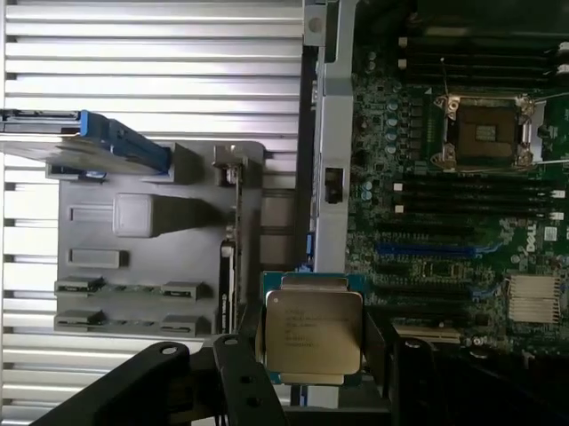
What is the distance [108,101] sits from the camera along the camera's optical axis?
14.68 inches

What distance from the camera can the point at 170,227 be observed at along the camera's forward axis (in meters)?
0.266

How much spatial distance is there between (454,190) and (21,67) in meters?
0.473

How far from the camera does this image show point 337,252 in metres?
0.194

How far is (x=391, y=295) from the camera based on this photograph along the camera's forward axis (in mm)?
344

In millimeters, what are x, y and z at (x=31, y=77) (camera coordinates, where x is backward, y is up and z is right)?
(-377, 152, -275)

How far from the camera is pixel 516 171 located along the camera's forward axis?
0.336 m

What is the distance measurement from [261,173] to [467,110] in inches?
8.29

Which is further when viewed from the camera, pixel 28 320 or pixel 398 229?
pixel 28 320

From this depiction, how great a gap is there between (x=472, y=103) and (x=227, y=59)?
251 mm

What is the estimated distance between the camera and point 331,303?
0.437ft

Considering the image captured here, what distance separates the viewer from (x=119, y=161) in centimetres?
28.5

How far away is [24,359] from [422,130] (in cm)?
49.0

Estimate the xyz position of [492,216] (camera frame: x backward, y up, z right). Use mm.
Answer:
(-338, 1, 204)

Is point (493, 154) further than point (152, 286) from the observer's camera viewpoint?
No

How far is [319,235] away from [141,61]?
0.990 feet

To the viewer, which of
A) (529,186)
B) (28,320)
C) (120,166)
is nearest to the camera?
(120,166)

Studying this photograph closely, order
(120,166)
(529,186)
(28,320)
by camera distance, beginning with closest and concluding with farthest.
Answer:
(120,166) < (529,186) < (28,320)

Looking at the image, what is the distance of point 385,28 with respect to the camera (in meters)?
0.331

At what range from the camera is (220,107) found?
36.8 centimetres

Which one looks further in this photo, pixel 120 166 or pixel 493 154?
pixel 493 154

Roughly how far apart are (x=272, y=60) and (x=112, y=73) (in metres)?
0.172

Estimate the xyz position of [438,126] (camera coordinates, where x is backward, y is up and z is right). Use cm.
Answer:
(-33.8, 8.8, 15.1)
